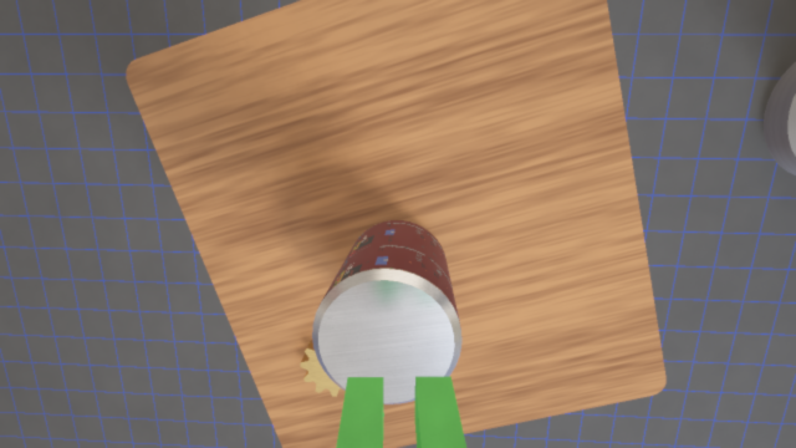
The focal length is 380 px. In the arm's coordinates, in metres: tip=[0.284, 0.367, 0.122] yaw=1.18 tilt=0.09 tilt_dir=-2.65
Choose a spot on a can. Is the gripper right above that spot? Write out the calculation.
Can: pixel (389, 312)
Spot straight below the gripper: (404, 327)
Gap right in the picture ≈ -0.007 m
Gap up in the picture ≈ 0.008 m
Picture right, in the arm's axes = (cos(yaw), sin(yaw)) = (cos(1.18), sin(1.18)) = (0.381, 0.925)
Picture up, in the arm's axes = (-sin(yaw), cos(yaw)) = (-0.925, 0.381)
Move = gap right * picture right + gap up * picture up = -0.007 * (0.381, 0.925) + 0.008 * (-0.925, 0.381) = (-0.010, -0.003) m
Target = tip + move = (0.284, 0.367) + (-0.010, -0.003) = (0.274, 0.364) m
Length of the move = sqrt((-0.010)^2 + (-0.003)^2) = 0.010 m
Lined up (within 0.02 m)? 0.010 < 0.02, so yes
